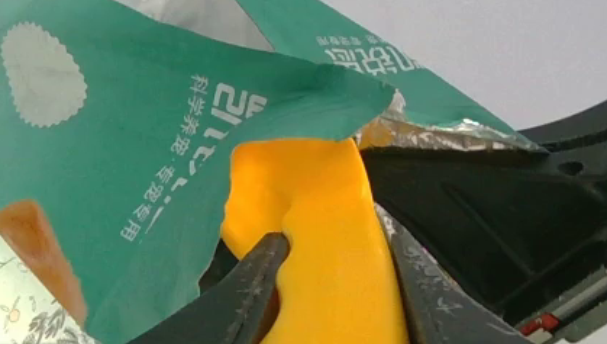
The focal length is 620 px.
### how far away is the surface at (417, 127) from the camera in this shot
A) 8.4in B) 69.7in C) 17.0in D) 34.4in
A) 8.4in

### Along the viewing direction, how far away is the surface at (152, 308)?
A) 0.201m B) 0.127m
A) 0.201m

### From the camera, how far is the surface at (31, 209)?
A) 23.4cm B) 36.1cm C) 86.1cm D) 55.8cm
A) 23.4cm

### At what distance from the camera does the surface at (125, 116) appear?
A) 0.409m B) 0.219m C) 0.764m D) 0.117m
B) 0.219m

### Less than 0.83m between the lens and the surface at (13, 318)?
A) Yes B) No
A) Yes

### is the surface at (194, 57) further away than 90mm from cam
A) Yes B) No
A) Yes

